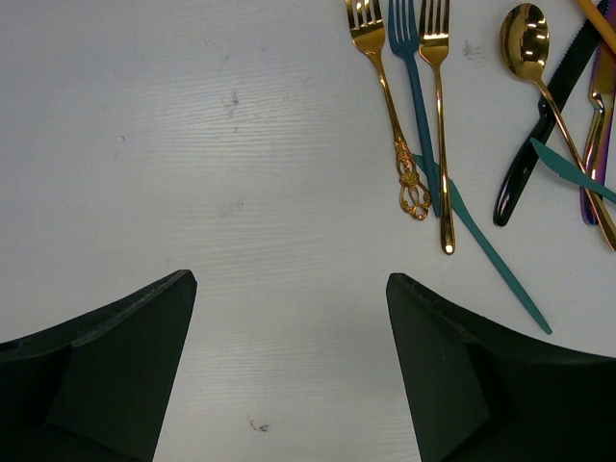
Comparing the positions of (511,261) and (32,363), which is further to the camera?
(511,261)

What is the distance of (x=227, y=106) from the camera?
299 mm

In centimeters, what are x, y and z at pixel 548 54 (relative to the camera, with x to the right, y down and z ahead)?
(19.4, -14.5, 29.6)

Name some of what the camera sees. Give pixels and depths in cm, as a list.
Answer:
- black knife (519, 179): 30.1 cm
- teal knife (491, 250): 30.7 cm
- gold spoon (527, 43): 27.8 cm
- teal fork (416, 96): 29.6 cm

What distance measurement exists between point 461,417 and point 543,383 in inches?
1.32

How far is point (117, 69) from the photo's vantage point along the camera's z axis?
0.296 metres

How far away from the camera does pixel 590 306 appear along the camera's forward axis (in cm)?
31.3

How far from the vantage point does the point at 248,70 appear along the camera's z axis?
0.974 feet

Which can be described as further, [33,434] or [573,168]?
[573,168]

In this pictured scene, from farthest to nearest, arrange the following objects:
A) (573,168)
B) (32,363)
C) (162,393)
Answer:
(573,168), (162,393), (32,363)

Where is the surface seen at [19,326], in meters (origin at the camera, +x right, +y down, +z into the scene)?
(-0.239, 0.075, 0.313)

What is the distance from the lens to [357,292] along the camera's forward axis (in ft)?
1.023

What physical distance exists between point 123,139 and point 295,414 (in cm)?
26.9

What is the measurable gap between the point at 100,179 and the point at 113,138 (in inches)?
1.38

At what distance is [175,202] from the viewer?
0.305m

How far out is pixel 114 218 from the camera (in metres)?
0.306

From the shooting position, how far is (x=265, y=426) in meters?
0.321
